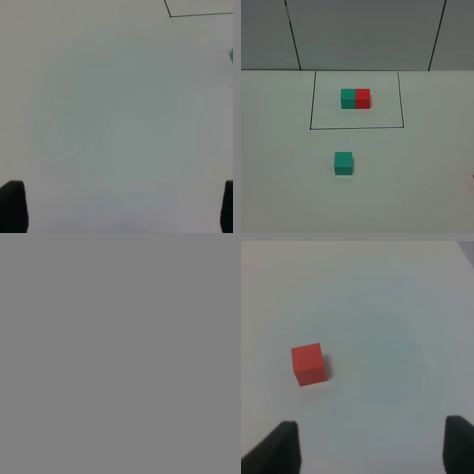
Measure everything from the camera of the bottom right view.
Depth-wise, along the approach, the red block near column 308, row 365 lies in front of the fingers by 7.7in.
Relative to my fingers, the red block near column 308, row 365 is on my left.
